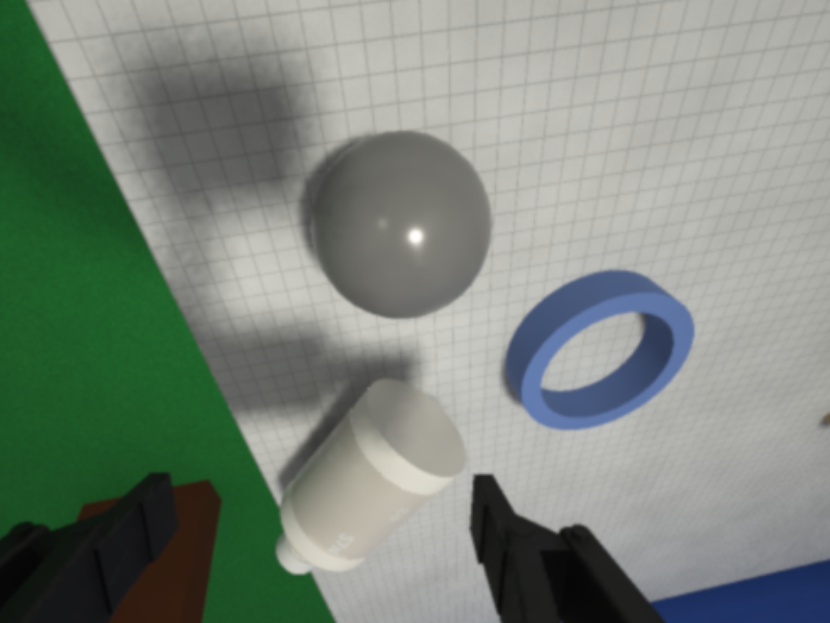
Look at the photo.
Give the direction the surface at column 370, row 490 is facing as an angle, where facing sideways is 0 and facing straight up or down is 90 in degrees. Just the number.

58

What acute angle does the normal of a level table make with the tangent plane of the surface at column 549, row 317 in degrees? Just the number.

0

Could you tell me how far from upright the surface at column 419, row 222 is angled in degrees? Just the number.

66

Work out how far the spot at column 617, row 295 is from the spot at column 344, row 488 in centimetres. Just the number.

16.4

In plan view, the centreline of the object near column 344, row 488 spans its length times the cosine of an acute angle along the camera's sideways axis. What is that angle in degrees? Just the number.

53

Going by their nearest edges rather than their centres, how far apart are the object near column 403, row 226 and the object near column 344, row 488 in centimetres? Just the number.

5.8

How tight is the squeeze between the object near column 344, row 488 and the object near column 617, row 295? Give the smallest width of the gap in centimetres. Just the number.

4.0

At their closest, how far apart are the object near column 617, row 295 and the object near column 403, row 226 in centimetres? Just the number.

6.9

